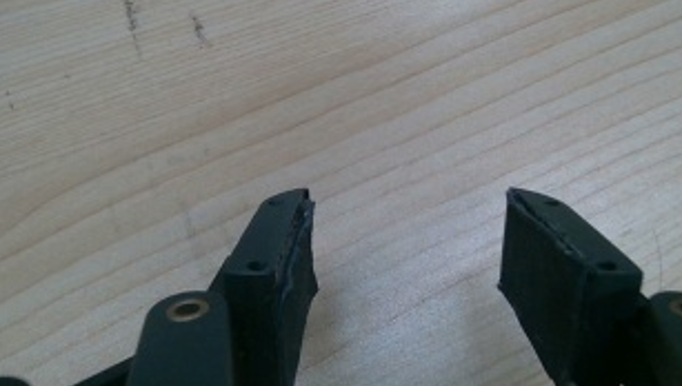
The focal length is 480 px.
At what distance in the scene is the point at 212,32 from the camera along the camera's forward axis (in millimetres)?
165

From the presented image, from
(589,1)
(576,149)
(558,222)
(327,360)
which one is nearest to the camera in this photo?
(558,222)

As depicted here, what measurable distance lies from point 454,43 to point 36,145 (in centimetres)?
13.4

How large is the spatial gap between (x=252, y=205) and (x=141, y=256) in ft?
0.106

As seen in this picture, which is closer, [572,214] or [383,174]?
[572,214]

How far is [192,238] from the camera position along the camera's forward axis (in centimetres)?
13.2

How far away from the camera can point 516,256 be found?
90 millimetres

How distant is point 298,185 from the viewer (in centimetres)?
13.7

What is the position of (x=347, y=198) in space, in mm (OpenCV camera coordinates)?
(2, 2, 134)

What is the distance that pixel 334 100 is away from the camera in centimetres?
14.9

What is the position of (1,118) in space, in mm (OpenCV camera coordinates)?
(-107, -23, 155)

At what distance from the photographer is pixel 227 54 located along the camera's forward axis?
0.160m

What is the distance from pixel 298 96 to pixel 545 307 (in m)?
0.098

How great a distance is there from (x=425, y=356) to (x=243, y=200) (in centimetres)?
6.4

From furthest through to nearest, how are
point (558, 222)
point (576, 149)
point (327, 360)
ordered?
point (576, 149)
point (327, 360)
point (558, 222)

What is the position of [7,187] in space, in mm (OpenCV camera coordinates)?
(-97, -2, 143)

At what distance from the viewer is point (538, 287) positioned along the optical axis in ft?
0.270

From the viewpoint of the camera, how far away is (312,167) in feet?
0.457

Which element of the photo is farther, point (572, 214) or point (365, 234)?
point (365, 234)

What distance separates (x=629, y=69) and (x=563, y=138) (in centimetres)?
3.5

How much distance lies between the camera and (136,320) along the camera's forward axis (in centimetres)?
12.3

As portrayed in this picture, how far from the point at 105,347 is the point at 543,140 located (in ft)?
0.426
